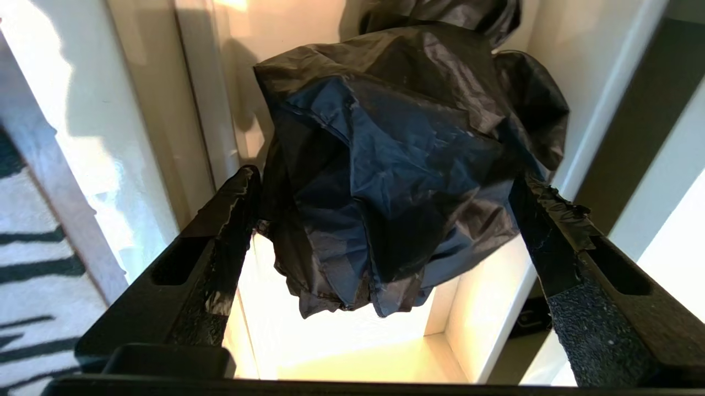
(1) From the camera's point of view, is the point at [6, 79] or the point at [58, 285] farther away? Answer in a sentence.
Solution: Comparing the point at [6, 79] and the point at [58, 285], the more distant object is the point at [58, 285].
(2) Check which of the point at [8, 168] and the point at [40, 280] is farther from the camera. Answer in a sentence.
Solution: Of the point at [8, 168] and the point at [40, 280], the one sitting further away is the point at [40, 280].
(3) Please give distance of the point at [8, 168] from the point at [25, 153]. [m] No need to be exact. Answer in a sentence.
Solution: The point at [25, 153] lies at a distance from the point at [8, 168] of about 0.03 meters.
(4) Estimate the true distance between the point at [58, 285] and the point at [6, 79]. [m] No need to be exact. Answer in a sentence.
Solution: The 3D distance between the point at [58, 285] and the point at [6, 79] comes to 0.33 meters.
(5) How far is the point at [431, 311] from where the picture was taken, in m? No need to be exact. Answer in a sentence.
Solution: The point at [431, 311] appears at a camera distance of 0.37 meters.
